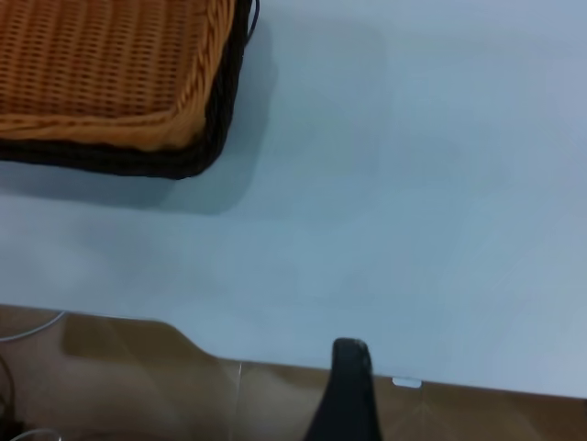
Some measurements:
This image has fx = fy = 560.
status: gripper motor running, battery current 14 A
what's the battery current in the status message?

14 A

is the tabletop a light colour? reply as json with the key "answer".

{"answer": "yes"}

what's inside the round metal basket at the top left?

it's not metal, it's woven like wicker, and the part in view looks empty.

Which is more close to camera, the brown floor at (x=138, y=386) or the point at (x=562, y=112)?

point at (x=562, y=112)

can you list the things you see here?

a woven basket nested in a darker one, a pale table, some cables, a tiled floor and a dark gripper finger.

